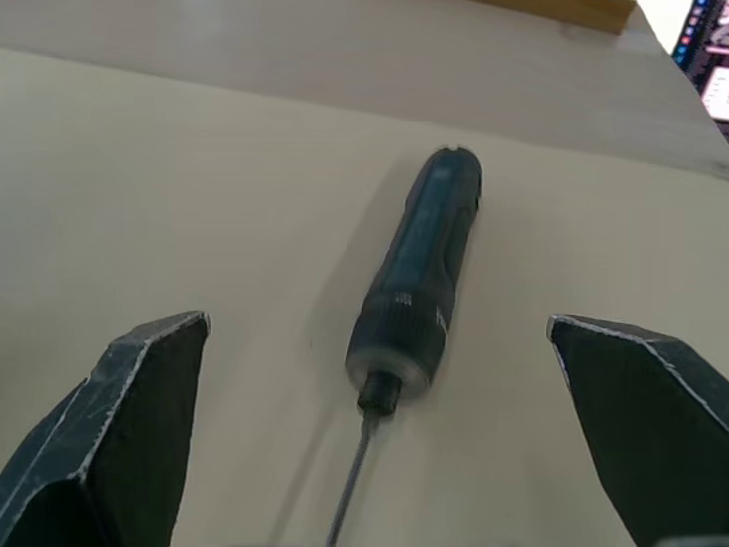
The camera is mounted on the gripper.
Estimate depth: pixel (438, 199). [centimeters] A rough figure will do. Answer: 25 centimeters
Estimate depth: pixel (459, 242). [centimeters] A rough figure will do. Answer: 24 centimeters
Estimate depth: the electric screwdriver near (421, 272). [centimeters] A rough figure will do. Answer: 21 centimeters
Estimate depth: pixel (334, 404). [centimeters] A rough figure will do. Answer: 20 centimeters
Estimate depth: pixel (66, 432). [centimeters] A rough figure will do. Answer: 6 centimeters
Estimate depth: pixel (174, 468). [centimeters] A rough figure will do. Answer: 8 centimeters
